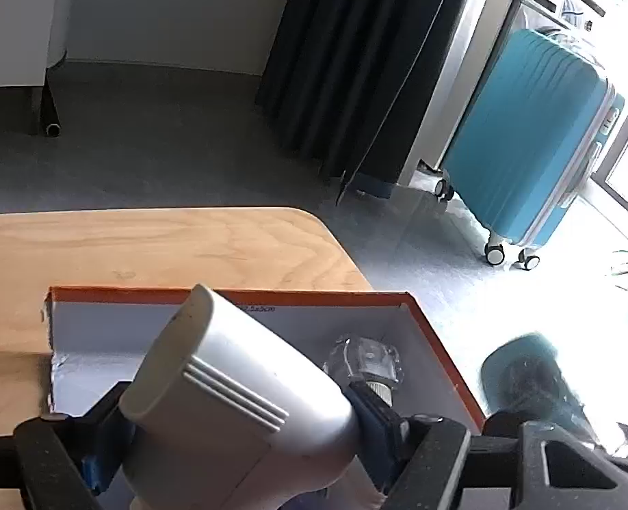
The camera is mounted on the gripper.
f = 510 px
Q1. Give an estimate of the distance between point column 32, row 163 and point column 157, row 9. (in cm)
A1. 63.9 cm

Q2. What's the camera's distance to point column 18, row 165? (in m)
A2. 0.986 m

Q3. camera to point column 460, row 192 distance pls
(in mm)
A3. 1472 mm

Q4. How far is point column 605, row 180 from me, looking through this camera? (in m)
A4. 2.321 m

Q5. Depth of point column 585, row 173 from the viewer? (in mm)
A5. 1217 mm

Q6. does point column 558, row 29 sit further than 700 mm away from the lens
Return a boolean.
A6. True

